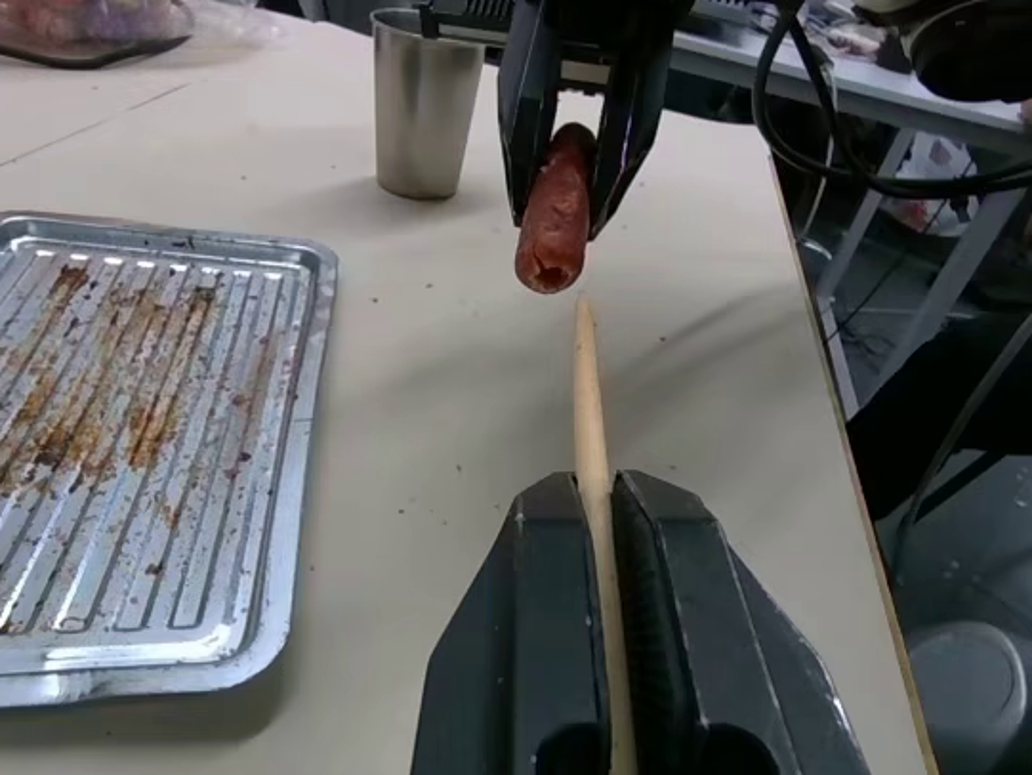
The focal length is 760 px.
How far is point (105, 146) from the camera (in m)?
0.406
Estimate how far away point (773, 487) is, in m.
0.278
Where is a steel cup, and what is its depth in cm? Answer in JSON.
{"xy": [422, 102], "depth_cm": 39.2}
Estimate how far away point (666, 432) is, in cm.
29.3
